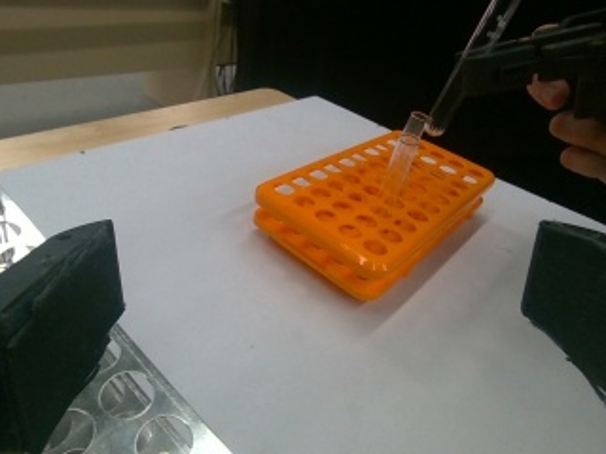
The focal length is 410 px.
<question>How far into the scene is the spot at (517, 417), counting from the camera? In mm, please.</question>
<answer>262</answer>
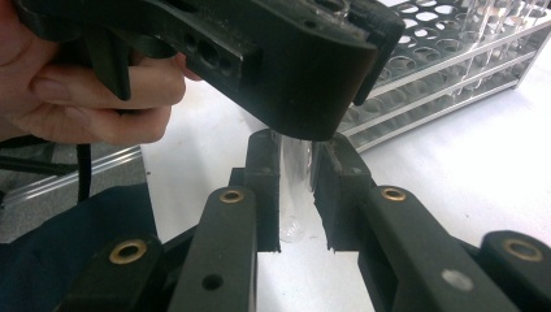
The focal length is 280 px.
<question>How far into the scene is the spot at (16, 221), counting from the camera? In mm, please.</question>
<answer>1038</answer>
